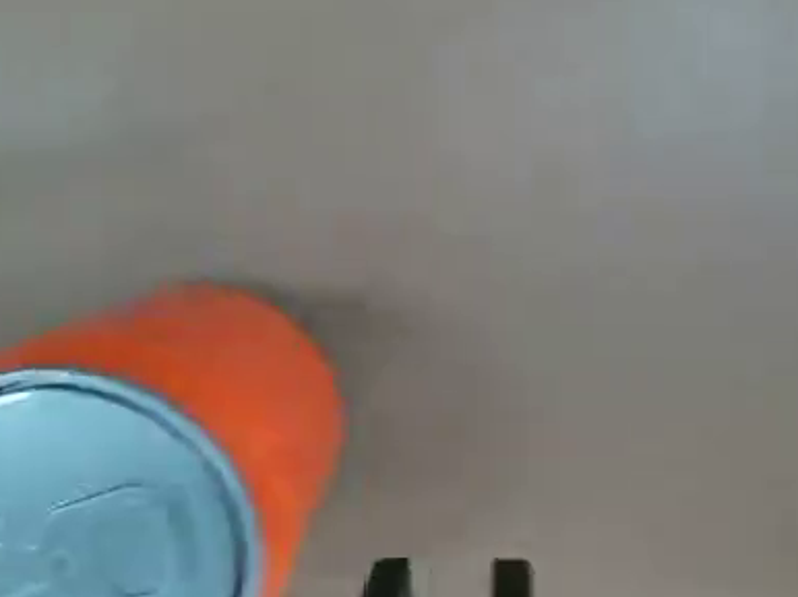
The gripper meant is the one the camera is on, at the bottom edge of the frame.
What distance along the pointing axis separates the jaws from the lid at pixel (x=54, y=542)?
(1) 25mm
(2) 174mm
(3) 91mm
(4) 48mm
(2) 174mm
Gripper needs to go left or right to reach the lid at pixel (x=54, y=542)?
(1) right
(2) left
(2) left
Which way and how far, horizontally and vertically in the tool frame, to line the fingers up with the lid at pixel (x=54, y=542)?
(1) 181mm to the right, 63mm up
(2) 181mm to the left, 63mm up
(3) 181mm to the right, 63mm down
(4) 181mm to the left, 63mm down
(4) 181mm to the left, 63mm down
